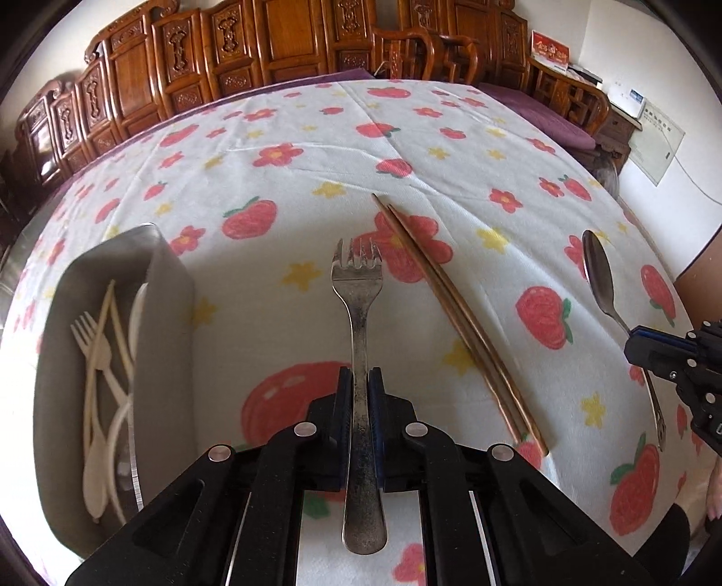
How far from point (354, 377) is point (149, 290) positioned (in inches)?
4.40

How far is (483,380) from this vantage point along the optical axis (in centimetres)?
14.2

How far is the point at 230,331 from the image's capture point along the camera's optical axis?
6.19 inches

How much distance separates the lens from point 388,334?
15.7cm

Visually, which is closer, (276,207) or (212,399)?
(212,399)

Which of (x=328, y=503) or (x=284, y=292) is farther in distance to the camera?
(x=284, y=292)

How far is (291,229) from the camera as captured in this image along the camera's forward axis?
200mm

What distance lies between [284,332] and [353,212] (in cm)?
10.9

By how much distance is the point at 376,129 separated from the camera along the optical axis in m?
0.290

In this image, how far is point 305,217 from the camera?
0.206 meters

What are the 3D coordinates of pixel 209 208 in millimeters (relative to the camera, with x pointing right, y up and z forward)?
(-140, 91, 218)

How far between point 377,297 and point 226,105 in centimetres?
52.7

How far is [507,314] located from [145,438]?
0.210m

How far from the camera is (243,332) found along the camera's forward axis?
157mm

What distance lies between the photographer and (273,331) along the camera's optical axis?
15.8cm

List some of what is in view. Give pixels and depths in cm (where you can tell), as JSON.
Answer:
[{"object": "pale plastic cutlery", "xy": [101, 359]}, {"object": "grey tray", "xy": [164, 316], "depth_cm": 12.3}, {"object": "gray utensil tray", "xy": [166, 342], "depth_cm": 12.1}, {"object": "big table", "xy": [451, 135], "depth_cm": 29.1}, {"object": "spoon", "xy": [599, 275]}]

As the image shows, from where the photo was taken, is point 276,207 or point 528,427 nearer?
point 528,427

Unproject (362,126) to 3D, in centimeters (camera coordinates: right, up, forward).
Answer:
(0.2, 22.4, 29.4)
